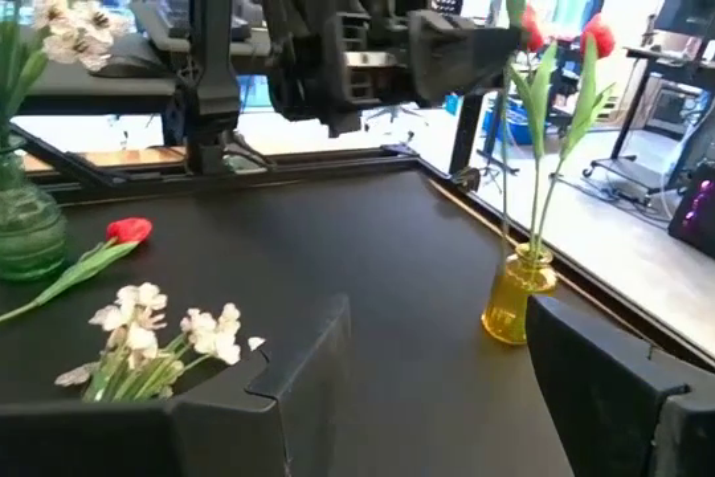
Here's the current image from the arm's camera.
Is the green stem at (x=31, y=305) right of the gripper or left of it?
Left.
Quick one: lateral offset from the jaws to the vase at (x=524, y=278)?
0.099 meters right.
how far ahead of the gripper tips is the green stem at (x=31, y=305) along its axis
0.243 meters.
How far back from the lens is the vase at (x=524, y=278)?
0.404 meters.
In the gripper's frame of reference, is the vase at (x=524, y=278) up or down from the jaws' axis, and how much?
0.122 meters down.
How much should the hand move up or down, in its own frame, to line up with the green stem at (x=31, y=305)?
0.137 meters down.
